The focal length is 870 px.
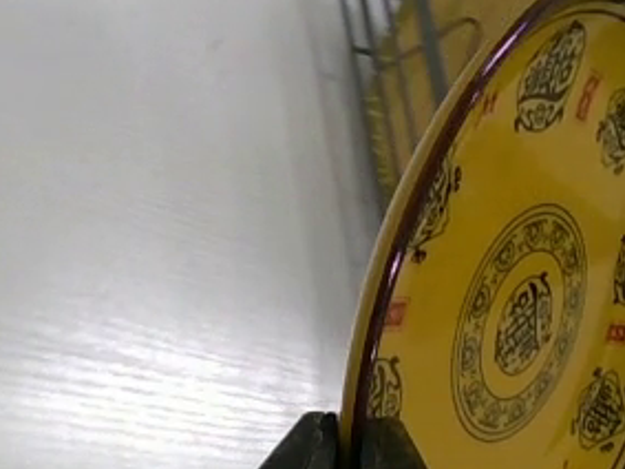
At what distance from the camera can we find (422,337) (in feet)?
0.520

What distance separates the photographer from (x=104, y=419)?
1.177 feet

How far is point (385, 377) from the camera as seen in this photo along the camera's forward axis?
0.150 metres

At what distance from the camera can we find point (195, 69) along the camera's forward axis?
447mm

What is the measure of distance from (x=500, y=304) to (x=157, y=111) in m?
0.281

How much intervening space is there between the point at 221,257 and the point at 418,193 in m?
0.293

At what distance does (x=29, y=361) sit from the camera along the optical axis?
13.91 inches

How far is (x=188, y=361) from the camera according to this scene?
0.386m

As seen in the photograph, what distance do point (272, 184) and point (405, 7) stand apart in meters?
0.118

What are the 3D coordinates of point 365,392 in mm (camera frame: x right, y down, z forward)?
(8, 24, 129)

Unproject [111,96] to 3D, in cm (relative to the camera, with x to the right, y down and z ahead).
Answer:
(-9.2, -6.3, 41.8)

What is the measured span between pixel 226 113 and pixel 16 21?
102 millimetres

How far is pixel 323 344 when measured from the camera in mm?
423

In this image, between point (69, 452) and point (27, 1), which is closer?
point (69, 452)

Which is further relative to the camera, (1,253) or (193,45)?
(193,45)

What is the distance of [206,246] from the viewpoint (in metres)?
0.413

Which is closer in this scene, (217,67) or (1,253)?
(1,253)

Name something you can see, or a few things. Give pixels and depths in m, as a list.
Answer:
- yellow plate (544,290): 0.192 m
